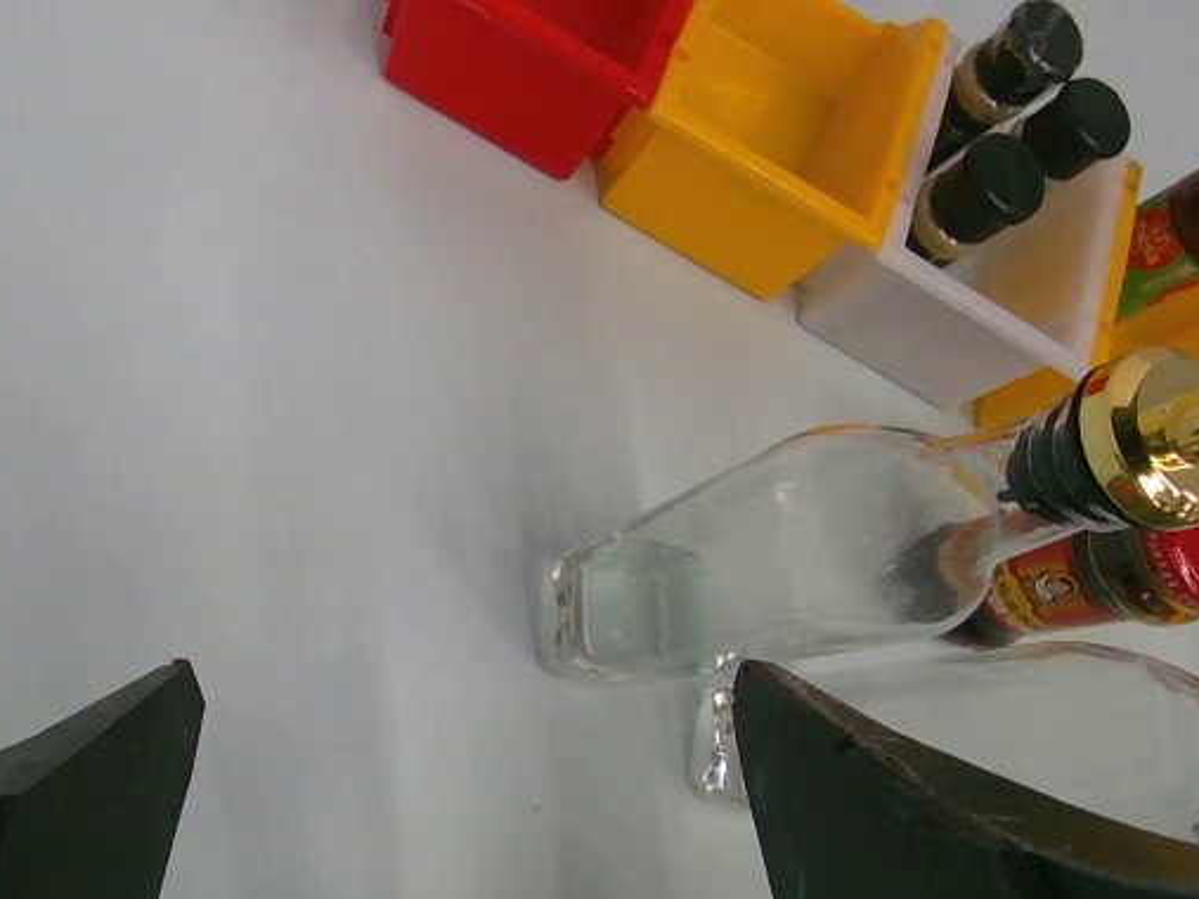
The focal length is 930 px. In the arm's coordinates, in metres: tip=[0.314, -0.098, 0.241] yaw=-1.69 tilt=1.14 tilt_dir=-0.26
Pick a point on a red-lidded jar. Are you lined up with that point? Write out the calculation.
Red-lidded jar: pixel (1093, 578)
Where the gripper would land if lowered vertically: (299, 753)
Gap right in the image ≈ 0.307 m
Gap up in the image ≈ 0.066 m
Image right, in the arm's axes = (cos(yaw), sin(yaw)) = (cos(-1.69), sin(-1.69)) = (-0.119, -0.993)
Image up, in the arm's axes = (-sin(yaw), cos(yaw)) = (0.993, -0.119)
Move = gap right · image right + gap up · image up = 0.307 · (-0.119, -0.993) + 0.066 · (0.993, -0.119) = (0.029, -0.313) m
New position = tip + move = (0.314, -0.098) + (0.029, -0.313) = (0.343, -0.411) m
Distance to move = √(0.029² + (-0.313)²) = 0.314 m
Lined up (within 0.02 m)? 0.314 ≥ 0.02, so no
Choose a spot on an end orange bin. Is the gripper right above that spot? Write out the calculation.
End orange bin: pixel (715, 147)
Where the gripper would land if lowered vertically: (299, 753)
Gap right in the image ≈ 0.156 m
Gap up in the image ≈ 0.248 m
Image right, in the arm's axes = (cos(yaw), sin(yaw)) = (cos(-1.69), sin(-1.69)) = (-0.119, -0.993)
Image up, in the arm's axes = (-sin(yaw), cos(yaw)) = (0.993, -0.119)
Move = gap right · image right + gap up · image up = 0.156 · (-0.119, -0.993) + 0.248 · (0.993, -0.119) = (0.228, -0.184) m
New position = tip + move = (0.314, -0.098) + (0.228, -0.184) = (0.542, -0.282) m
Distance to move = √(0.228² + (-0.184)²) = 0.293 m
Lined up (within 0.02 m)? 0.293 ≥ 0.02, so no
